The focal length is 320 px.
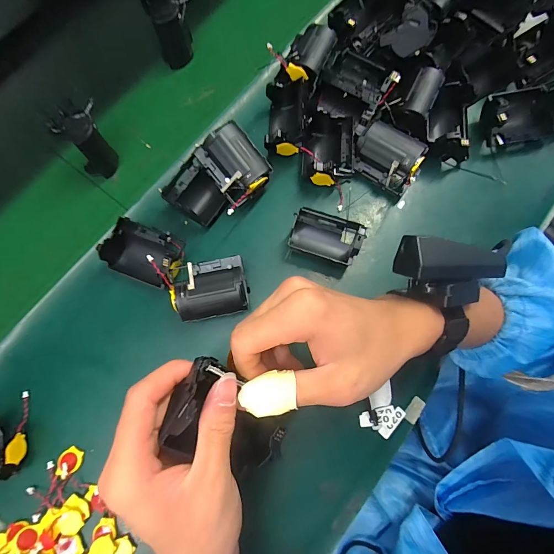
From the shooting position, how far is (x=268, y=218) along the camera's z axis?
1.152ft

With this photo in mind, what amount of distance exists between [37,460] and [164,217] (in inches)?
10.23

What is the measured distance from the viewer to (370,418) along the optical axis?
0.978ft

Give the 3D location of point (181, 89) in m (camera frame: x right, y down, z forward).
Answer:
(-0.121, -0.237, 0.407)

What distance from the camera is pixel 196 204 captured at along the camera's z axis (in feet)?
1.135

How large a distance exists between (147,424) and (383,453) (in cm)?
21.5

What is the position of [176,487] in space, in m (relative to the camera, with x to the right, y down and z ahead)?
(-0.055, 0.115, 0.176)

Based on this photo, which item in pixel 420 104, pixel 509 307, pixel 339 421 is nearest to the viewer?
pixel 509 307

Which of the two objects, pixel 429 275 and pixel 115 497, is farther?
pixel 429 275

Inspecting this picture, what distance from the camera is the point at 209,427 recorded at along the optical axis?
0.185 m

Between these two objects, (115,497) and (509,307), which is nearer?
(115,497)

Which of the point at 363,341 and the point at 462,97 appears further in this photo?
the point at 462,97

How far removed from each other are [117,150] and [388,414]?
416 millimetres

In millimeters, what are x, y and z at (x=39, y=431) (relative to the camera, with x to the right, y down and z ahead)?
(-226, 146, 305)

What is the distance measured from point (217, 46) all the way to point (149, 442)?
0.461 metres

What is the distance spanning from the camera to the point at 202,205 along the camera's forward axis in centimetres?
34.6

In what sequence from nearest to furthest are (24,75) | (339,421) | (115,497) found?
1. (115,497)
2. (339,421)
3. (24,75)

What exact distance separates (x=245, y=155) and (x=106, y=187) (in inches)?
7.04

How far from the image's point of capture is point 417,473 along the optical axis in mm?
382

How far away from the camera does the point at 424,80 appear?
0.339m

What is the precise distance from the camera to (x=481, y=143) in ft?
1.176

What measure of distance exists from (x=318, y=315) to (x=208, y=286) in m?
0.145

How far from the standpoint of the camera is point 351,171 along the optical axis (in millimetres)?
355
